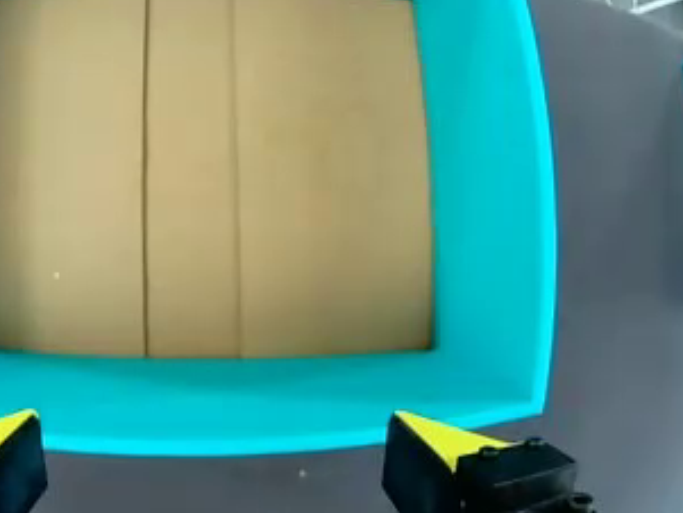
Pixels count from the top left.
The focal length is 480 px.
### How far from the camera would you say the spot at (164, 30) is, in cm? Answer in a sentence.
In this image, the depth of the spot at (164, 30) is roughly 30.3 centimeters.

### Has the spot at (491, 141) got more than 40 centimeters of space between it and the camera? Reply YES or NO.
NO

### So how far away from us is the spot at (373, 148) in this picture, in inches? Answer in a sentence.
The distance from the camera to the spot at (373, 148) is 13.7 inches.

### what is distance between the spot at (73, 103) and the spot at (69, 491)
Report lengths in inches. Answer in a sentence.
Between the spot at (73, 103) and the spot at (69, 491), the distance is 11.9 inches.

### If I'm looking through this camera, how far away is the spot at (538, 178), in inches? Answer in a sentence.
The camera is separated from the spot at (538, 178) by 9.3 inches.

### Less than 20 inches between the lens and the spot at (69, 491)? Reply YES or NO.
YES

